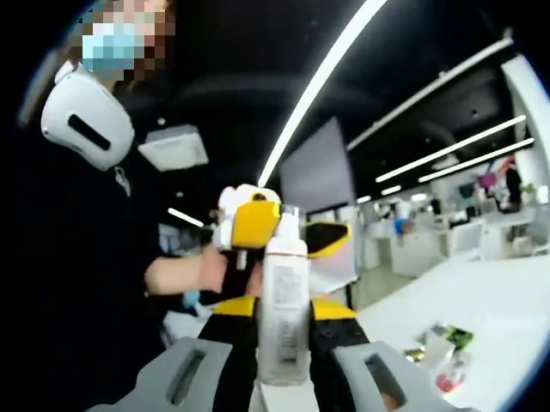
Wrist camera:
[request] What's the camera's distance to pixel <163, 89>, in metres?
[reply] 1.374 metres from the camera.
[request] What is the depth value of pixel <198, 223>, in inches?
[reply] Estimated at 206.0 inches.
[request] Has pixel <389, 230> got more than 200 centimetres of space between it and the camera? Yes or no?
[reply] Yes.
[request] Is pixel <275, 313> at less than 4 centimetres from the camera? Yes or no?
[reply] No.
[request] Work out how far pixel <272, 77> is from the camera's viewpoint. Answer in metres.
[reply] About 1.713 metres from the camera.
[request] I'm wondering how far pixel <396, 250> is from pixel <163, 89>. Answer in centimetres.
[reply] Close to 396.7 centimetres.
